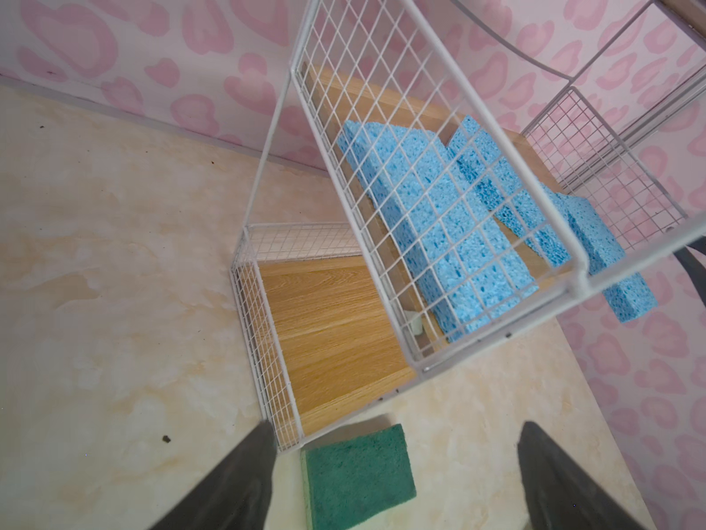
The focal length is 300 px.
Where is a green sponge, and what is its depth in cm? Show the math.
Position in the image: (357, 473)
Edges: (305, 496), (410, 467)
Span in pixels = √((410 - 305)² + (496 - 467)²) = 109 px
True span ≈ 11.4 cm
Depth = focal length · true span / span in pixels = 300 · 11.4 / 109 = 31.4 cm
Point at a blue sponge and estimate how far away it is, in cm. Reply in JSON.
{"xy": [380, 162], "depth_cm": 15.3}
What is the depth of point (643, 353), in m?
0.637
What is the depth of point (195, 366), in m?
0.284
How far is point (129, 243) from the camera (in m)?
0.302
